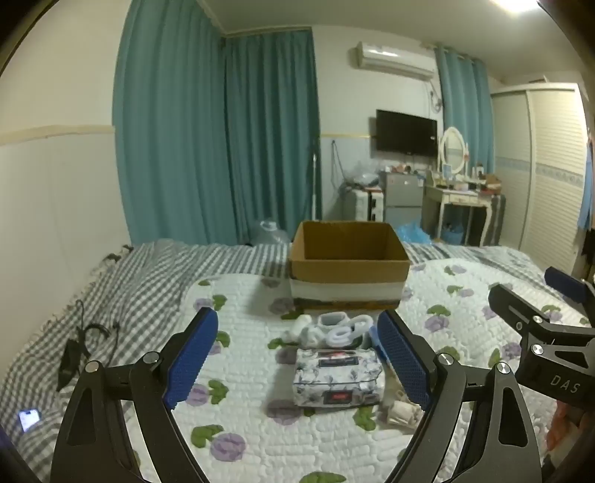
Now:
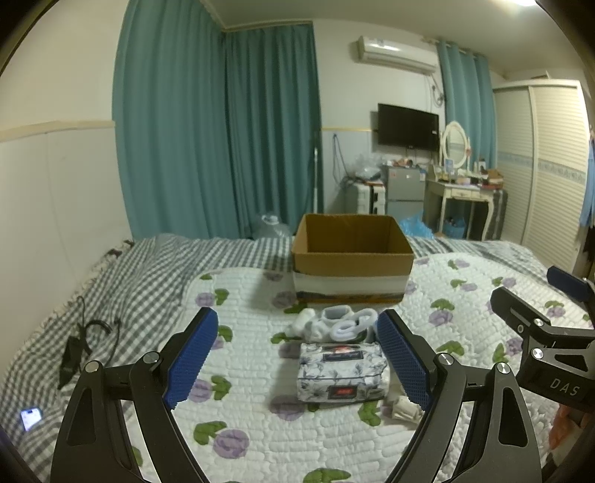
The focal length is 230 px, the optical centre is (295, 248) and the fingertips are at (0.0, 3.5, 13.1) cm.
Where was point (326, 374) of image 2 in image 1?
[322, 379]
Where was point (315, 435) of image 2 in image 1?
[311, 439]
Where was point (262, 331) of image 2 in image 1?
[259, 337]
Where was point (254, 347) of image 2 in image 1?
[252, 352]
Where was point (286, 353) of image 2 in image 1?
[282, 359]
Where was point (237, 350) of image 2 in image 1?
[234, 355]
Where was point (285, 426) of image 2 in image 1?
[281, 431]
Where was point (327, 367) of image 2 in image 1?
[322, 373]
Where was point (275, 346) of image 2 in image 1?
[271, 352]
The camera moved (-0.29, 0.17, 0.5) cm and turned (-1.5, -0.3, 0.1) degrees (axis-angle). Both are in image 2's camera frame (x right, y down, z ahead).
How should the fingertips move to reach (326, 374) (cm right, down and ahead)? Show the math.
Match in image 1: (322, 379)
Lens distortion: too large to triangulate
Estimated depth ≈ 23.5 cm
Right of the camera ≈ 3.6 cm
Down from the camera ≈ 14.5 cm
Offset = (right, down, depth) − fingertips = (3.6, 14.5, 23.5) − (0.0, 3.5, 13.1) = (3.6, 11.0, 10.4) cm
Between the fingers? no
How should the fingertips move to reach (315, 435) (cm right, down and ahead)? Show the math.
Match in image 1: (311, 439)
Lens distortion: too large to triangulate
Estimated depth ≈ 20.2 cm
Right of the camera ≈ 2.3 cm
Down from the camera ≈ 21.9 cm
Offset = (right, down, depth) − fingertips = (2.3, 21.9, 20.2) − (0.0, 3.5, 13.1) = (2.3, 18.4, 7.1) cm
Between the fingers? no
